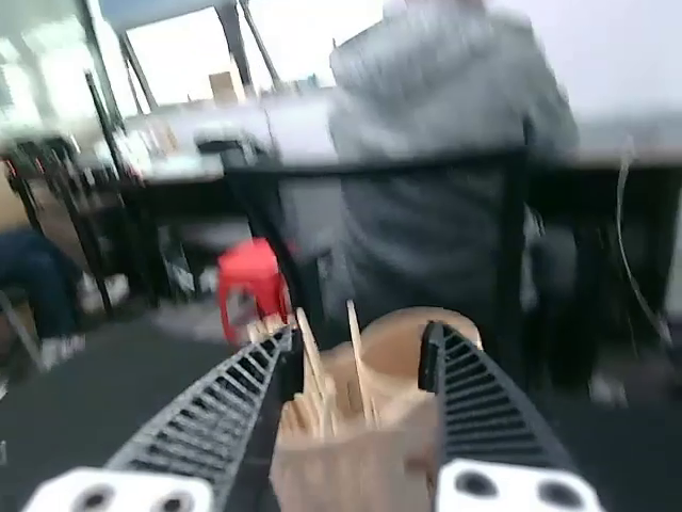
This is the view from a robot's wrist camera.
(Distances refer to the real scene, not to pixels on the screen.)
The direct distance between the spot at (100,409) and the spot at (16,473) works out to 0.1 metres.
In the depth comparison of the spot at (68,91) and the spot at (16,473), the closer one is the spot at (16,473).
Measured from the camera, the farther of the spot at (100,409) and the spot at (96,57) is the spot at (96,57).
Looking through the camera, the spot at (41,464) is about 0.5 metres away.
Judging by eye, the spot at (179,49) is 2.5 metres from the camera.
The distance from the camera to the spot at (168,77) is 2.5 metres.
